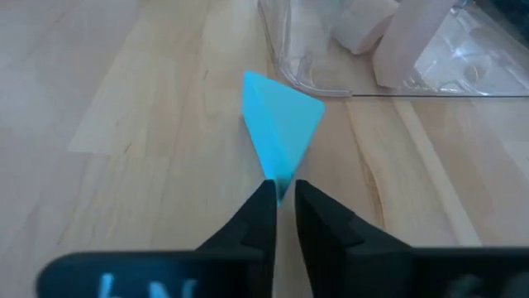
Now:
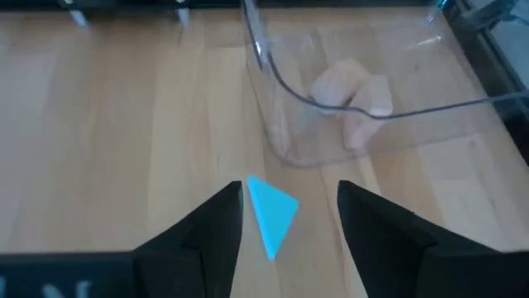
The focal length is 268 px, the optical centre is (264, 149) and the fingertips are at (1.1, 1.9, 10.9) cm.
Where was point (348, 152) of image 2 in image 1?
[381, 92]
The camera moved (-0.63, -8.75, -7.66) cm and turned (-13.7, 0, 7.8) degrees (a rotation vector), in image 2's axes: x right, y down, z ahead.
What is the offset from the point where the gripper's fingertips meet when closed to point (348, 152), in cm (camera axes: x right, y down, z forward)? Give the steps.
Same point in image 1: (381, 92)
Lens distortion: small
Corrected for the turn = (381, 92) rotated by (13.7, 0, -7.8) degrees = (378, 3)
Parallax in y = 3 - 152 = -149 px
Pixels from centre = 3 - 149 = -146 px
Depth = (focal length × move down - pixels from centre × move ahead) / parallax = (268 × (-8.75) - (-146) × (-7.66)) / (-149) = (-2345 - 1118.36) / (-149) = -3463.36 / (-149) = 23.2 cm
Right of the camera = (x - centre x) × depth / focal length = (348 - 264) × 23.2 / 268 = 7.3 cm
Down from the camera = (y - centre y) × depth / focal length = (152 - 149) × 23.2 / 268 = 0.3 cm
From the fingertips = (right, down, depth) - fingertips = (7.3, 0.3, 23.2) - (1.1, 1.9, 10.9) = (6.2, -1.6, 12.3) cm
Would closing now pinch that exact spot? no
